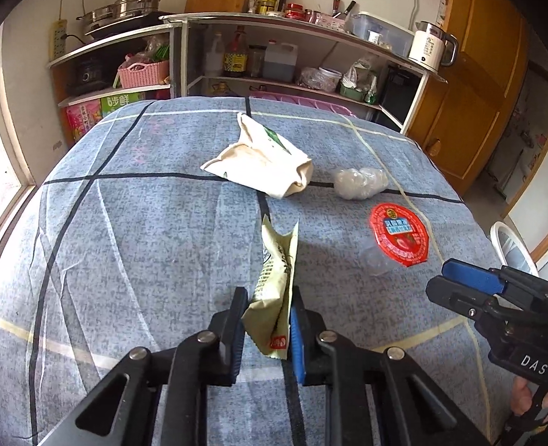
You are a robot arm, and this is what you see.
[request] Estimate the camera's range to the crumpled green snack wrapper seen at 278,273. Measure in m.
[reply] Approximately 0.117m
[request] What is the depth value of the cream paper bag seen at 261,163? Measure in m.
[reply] Approximately 0.181m
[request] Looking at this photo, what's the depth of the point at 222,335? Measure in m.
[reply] Approximately 0.078m
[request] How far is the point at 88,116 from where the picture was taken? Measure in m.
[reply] Approximately 0.744m
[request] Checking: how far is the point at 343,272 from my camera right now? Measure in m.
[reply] Approximately 0.146m
